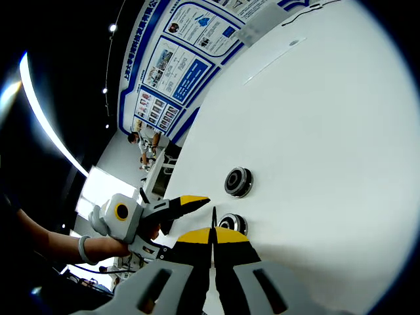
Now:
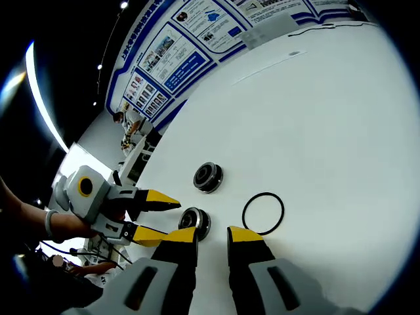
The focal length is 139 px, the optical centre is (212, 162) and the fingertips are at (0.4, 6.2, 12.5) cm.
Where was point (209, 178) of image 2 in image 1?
[241, 183]
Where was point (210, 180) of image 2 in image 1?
[242, 185]
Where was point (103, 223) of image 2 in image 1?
[140, 245]
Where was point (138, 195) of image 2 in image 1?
[172, 203]
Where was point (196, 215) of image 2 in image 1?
[233, 221]
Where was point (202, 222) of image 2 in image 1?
[240, 227]
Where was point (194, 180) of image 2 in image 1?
[225, 187]
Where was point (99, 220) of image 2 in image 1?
[136, 241]
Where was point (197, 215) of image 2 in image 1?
[234, 221]
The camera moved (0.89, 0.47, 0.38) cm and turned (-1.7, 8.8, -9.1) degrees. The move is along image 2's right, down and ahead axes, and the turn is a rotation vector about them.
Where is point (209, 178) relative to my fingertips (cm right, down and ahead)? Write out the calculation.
In image 1: (241, 183)
Lens distortion: small
With the camera's turn undone = (241, 183) rotated by (1.7, -8.8, 9.1) degrees = (216, 181)
Disparity in x = 216 − 209 = 7 px, too small to triangulate
Depth ≈ 17.7 cm
Right of the camera = (x − centre x) × depth / focal length = (209 − 212) × 17.7 / 139 = -0.4 cm
Down from the camera = (y − centre y) × depth / focal length = (178 − 162) × 17.7 / 139 = 2.0 cm
From the fingertips = (right, down, depth) − fingertips = (-0.4, 2.0, 17.7) − (0.4, 6.2, 12.5) = (-0.8, -4.2, 5.2) cm
Between the fingers? no
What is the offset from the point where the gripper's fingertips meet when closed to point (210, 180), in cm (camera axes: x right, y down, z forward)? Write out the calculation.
In image 1: (242, 185)
Lens distortion: small
With the camera's turn undone = (242, 185) rotated by (1.7, -8.8, 9.1) degrees = (217, 183)
Disparity in x = 217 − 210 = 7 px, too small to triangulate
Depth ≈ 17.7 cm
Right of the camera = (x − centre x) × depth / focal length = (210 − 212) × 17.7 / 139 = -0.3 cm
Down from the camera = (y − centre y) × depth / focal length = (180 − 162) × 17.7 / 139 = 2.3 cm
From the fingertips = (right, down, depth) − fingertips = (-0.3, 2.3, 17.7) − (0.4, 6.2, 12.5) = (-0.7, -3.9, 5.2) cm
Between the fingers? no
